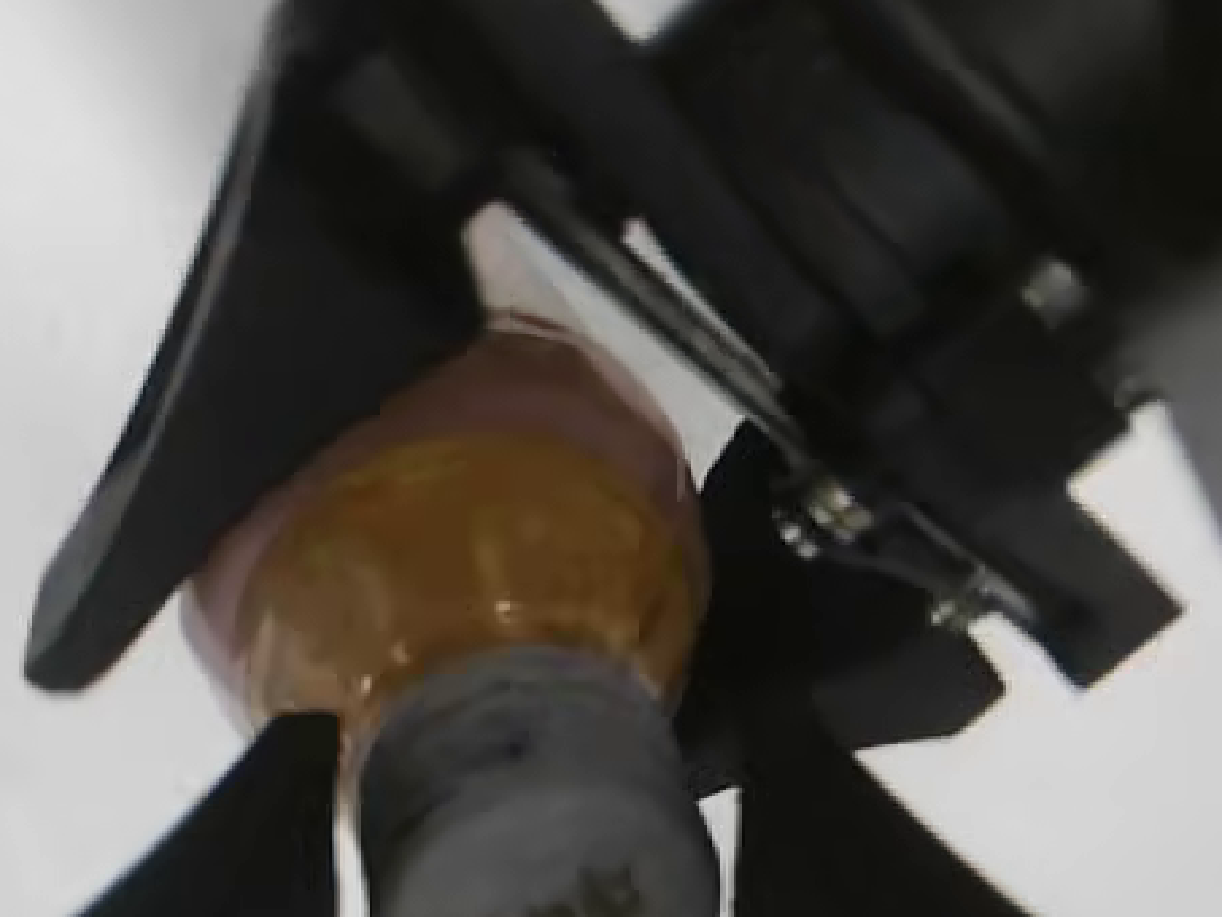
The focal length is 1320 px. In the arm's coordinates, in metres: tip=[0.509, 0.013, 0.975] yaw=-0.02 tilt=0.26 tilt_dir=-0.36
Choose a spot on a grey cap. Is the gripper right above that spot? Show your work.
Grey cap: pixel (540, 899)
Where the gripper would land: (546, 815)
Offset right in the image ≈ -0.005 m
Offset up in the image ≈ 0.006 m (as if seen from straight overhead; perspective puts the point's pixel below the landing spot)
Image right, in the arm's axes = (cos(yaw), sin(yaw)) = (cos(-0.02), sin(-0.02)) = (1.000, -0.020)
Image up, in the arm's axes = (-sin(yaw), cos(yaw)) = (0.020, 1.000)
Move = offset right × image right + offset up × image up = -0.005 × (1.000, -0.020) + 0.006 × (0.020, 1.000) = (-0.005, 0.006) m
Target = tip + move = (0.509, 0.013) + (-0.005, 0.006) = (0.504, 0.019) m
Length of the move = √((-0.005)² + 0.006²) = 0.008 m
Lined up (within 0.02 m)? 0.008 < 0.02, so yes
